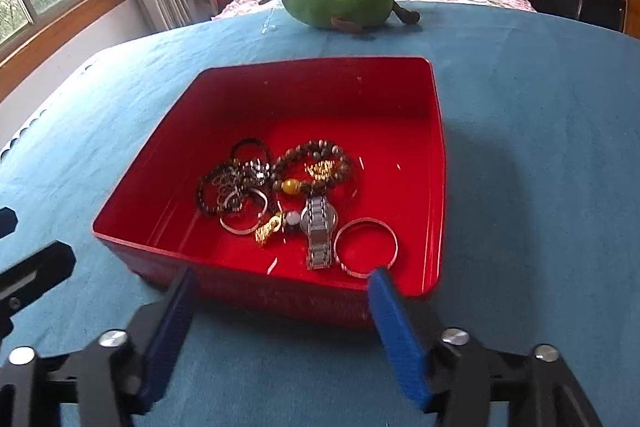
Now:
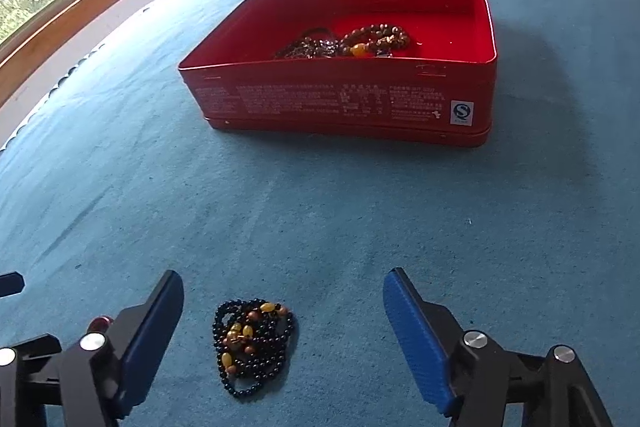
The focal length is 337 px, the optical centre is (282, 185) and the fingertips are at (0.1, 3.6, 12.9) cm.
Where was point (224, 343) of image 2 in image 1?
out of view
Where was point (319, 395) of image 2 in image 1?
out of view
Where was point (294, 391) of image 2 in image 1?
out of view
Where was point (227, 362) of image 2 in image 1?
out of view
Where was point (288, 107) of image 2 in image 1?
[211, 269]
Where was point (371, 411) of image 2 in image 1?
out of view
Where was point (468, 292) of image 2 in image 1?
out of view
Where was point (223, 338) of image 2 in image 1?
out of view
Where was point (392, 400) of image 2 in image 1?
out of view
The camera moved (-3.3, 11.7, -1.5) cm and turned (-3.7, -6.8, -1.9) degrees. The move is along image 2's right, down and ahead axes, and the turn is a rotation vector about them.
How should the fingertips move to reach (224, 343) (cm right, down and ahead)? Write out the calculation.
In image 1: out of view, so can't triangulate
Depth ≈ 16.9 cm
Right of the camera ≈ -3.2 cm
Down from the camera ≈ 8.7 cm
From the fingertips = (right, down, depth) − fingertips = (-3.2, 8.7, 16.9) − (0.1, 3.6, 12.9) = (-3.3, 5.1, 4.0) cm
Would the fingertips close on that exact spot? no
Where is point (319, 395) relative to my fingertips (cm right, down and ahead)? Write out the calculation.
In image 1: out of view, so can't triangulate
Depth ≈ 14.6 cm
Right of the camera ≈ 1.9 cm
Down from the camera ≈ 10.6 cm
From the fingertips = (right, down, depth) − fingertips = (1.9, 10.6, 14.6) − (0.1, 3.6, 12.9) = (1.8, 7.0, 1.7) cm
Would the fingertips close on that exact spot? no
